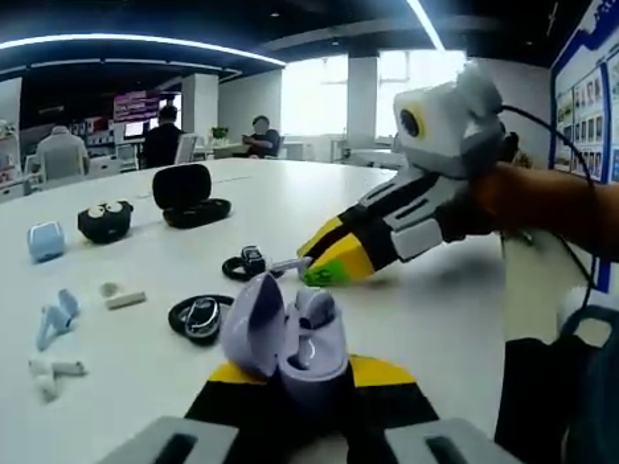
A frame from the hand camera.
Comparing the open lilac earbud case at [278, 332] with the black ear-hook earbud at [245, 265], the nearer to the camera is the open lilac earbud case.
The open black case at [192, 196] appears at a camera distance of 0.35 m.
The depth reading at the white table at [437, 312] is 0.16 m.
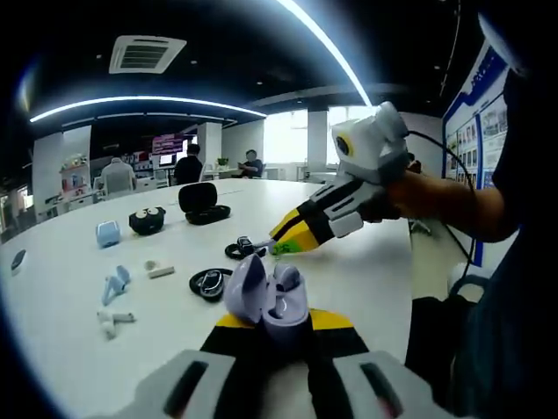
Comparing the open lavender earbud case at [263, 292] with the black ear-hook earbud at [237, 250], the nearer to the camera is the open lavender earbud case.
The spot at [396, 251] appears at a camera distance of 0.21 m.
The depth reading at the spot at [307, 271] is 0.17 m.
